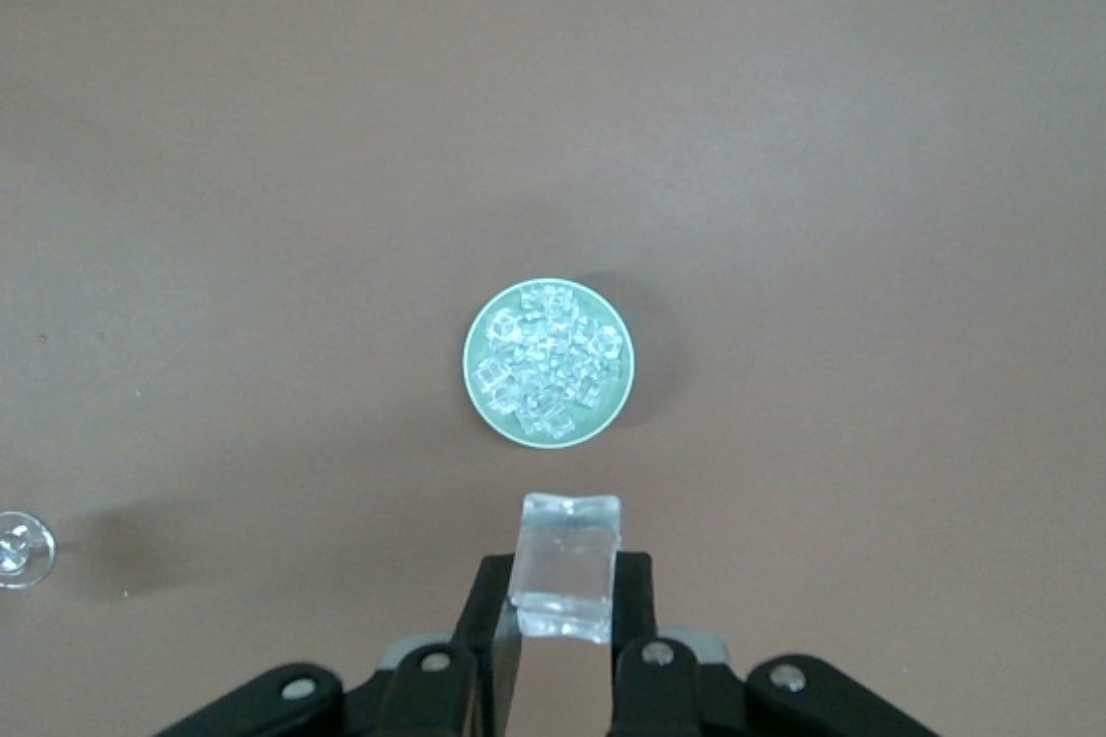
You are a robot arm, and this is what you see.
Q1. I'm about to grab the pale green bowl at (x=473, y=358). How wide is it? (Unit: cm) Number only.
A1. 13.6

